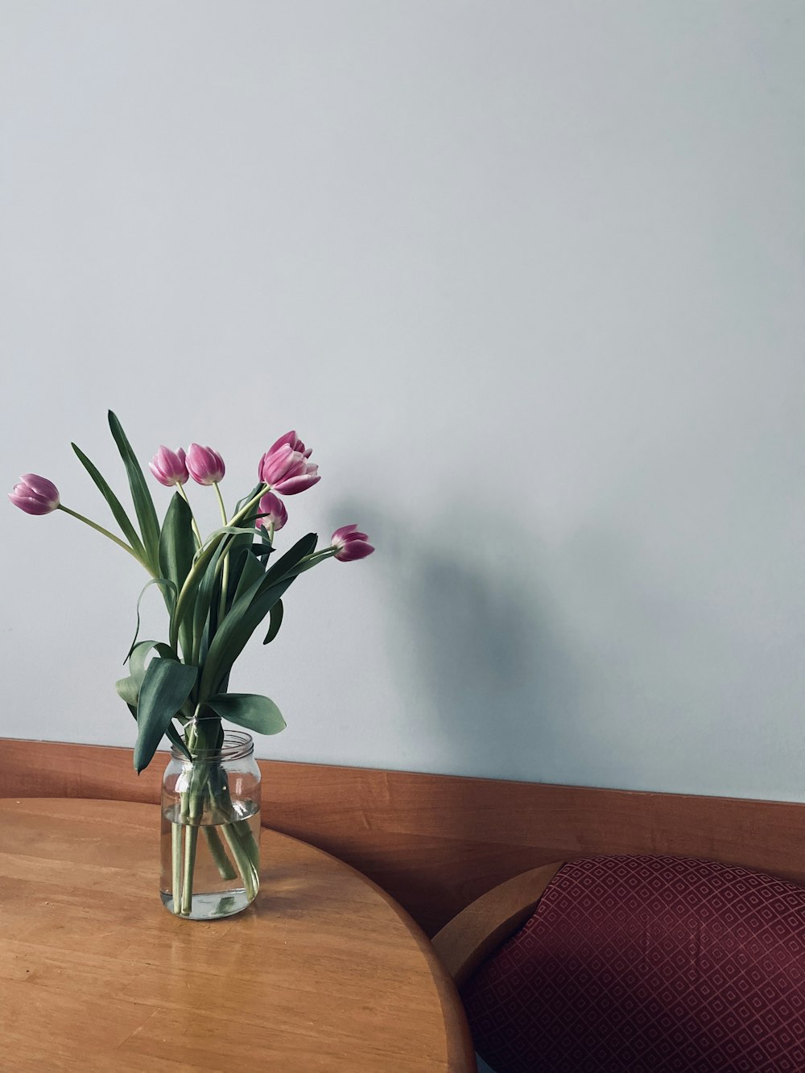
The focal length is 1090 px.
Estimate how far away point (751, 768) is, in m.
0.901
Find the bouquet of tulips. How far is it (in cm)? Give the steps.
Position in the image: (202, 608)
Opposite edges: (185, 905), (198, 445)
Size in pixels = sqrt((198 - 185)**2 + (905 - 445)**2) = 460 px
True size ~ 34.4 cm
Depth = focal length * true size / size in pixels = 1090 * 34.4 / 460 = 81.5 cm
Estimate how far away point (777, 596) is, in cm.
89.4
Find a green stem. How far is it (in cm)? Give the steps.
Position in the image: (201, 569)
Opposite edges: (171, 646), (263, 485)
Size in pixels = sqrt((263 - 171)**2 + (646 - 485)**2) = 185 px
True size ~ 13.6 cm
Depth = focal length * true size / size in pixels = 1090 * 13.6 / 185 = 80.1 cm
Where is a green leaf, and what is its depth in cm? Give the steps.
Position in the image: (250, 615)
Opposite edges: (199, 699), (308, 534)
Size in pixels = sqrt((308 - 199)**2 + (699 - 534)**2) = 198 px
True size ~ 14.9 cm
Depth = focal length * true size / size in pixels = 1090 * 14.9 / 198 = 82.0 cm
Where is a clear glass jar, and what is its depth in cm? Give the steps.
Position in the image: (212, 830)
Opposite edges: (203, 920), (227, 731)
Size in pixels = sqrt((227 - 203)**2 + (920 - 731)**2) = 191 px
True size ~ 13.9 cm
Depth = focal length * true size / size in pixels = 1090 * 13.9 / 191 = 79.3 cm
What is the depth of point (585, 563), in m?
0.935
